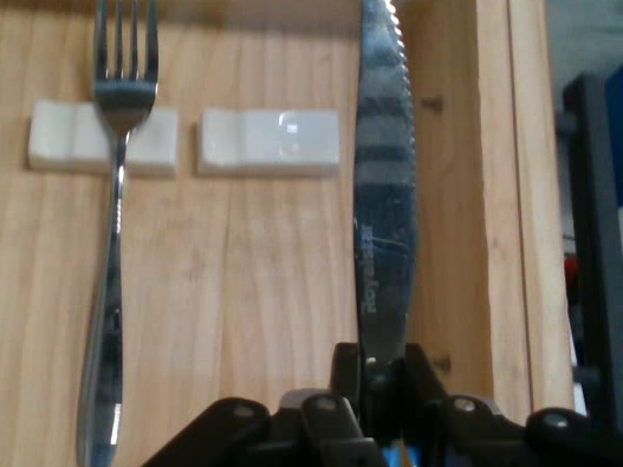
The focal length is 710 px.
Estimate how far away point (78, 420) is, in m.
0.341
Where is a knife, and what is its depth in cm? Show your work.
Position in the image: (384, 234)
Opposite edges: (354, 187), (414, 187)
Span in pixels = 414 - 354 = 60 px
Real span ~ 1.5 cm
Distance = focal length * real span / span in pixels = 710 * 1.5 / 60 = 17.8 cm
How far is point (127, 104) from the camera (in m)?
0.364
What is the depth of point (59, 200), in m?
0.370
